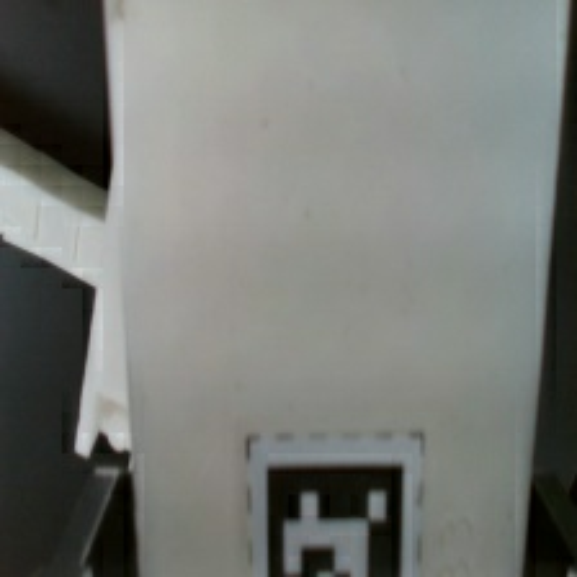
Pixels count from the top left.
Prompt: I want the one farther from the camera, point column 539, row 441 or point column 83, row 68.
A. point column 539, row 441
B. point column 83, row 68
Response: A

